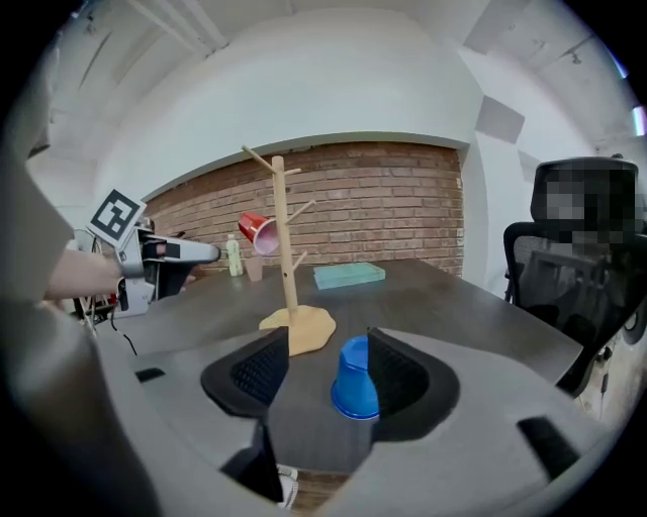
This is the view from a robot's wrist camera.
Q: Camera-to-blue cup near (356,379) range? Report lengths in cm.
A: approximately 11.7 cm
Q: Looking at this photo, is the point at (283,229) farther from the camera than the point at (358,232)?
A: no
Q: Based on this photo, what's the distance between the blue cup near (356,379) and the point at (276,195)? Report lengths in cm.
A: approximately 28.7 cm
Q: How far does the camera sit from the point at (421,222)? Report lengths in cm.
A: approximately 77.3 cm
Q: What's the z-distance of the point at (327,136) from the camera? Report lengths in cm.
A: approximately 65.1 cm
